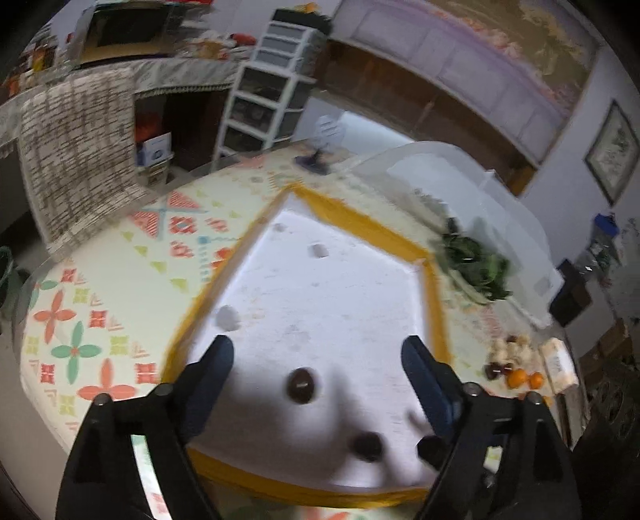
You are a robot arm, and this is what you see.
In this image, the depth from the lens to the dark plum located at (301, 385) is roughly 157 millimeters.
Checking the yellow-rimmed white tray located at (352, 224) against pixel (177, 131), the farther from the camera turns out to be pixel (177, 131).
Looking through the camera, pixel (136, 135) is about 858 millimeters away.
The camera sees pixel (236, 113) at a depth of 1208 millimeters.
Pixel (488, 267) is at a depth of 382 millimeters.
